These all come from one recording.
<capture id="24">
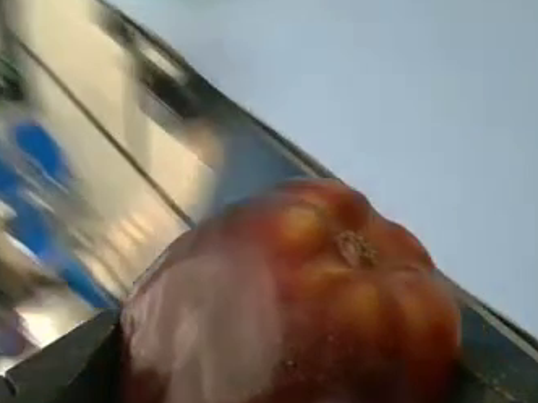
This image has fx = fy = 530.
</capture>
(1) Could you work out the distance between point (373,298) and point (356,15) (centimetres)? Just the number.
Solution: 23.4
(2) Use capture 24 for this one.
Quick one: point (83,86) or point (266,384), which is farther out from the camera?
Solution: point (83,86)
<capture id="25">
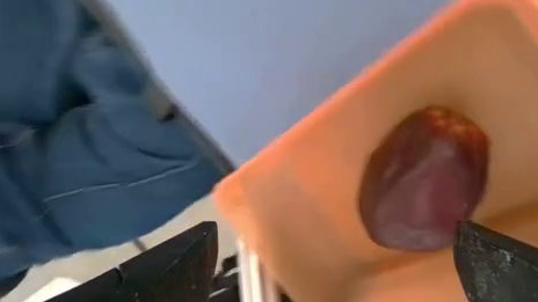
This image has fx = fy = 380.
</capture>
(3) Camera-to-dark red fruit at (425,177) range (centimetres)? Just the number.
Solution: 17.1
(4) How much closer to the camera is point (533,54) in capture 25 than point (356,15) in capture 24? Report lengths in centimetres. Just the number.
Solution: 11.4
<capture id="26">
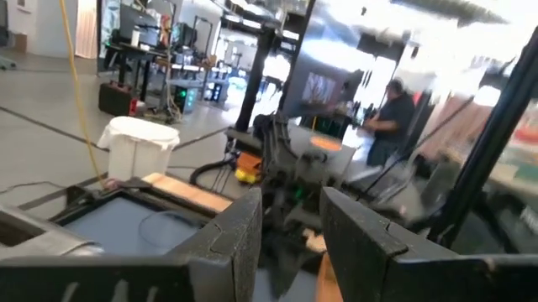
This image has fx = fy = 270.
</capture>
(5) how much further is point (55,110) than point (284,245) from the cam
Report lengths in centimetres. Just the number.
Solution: 278.7
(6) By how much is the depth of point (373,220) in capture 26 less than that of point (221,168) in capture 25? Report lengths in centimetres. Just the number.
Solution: 23.2
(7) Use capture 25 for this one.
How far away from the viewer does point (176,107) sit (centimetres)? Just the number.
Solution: 29.7
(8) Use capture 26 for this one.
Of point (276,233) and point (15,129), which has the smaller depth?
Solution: point (276,233)
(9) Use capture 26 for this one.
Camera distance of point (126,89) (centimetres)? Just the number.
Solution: 359.2
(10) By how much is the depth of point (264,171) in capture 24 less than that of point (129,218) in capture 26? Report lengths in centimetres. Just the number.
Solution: 23.7
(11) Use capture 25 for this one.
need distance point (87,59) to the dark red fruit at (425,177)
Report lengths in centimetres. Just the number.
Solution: 31.5
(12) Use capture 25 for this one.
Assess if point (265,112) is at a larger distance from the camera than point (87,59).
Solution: No
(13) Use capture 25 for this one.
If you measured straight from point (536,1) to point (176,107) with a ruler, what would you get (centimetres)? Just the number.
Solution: 24.3
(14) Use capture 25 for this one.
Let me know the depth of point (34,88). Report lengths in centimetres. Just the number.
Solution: 42.5
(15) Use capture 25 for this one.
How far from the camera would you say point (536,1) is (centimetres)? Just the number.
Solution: 10.7
